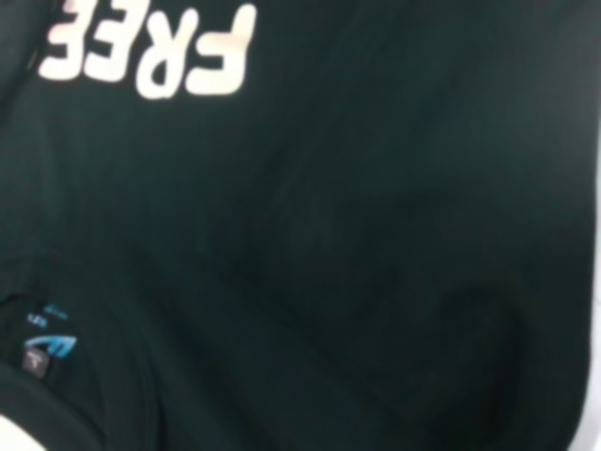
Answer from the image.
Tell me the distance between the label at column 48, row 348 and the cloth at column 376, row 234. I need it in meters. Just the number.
0.183
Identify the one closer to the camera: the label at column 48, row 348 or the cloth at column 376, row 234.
cloth
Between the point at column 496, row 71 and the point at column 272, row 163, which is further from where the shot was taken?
point at column 272, row 163
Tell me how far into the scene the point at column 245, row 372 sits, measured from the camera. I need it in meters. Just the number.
0.243
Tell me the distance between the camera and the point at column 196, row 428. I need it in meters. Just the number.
0.246
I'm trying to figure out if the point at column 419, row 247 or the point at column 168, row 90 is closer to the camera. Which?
point at column 419, row 247
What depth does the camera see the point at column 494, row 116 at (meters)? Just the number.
0.218
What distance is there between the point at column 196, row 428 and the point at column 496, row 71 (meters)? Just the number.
0.191
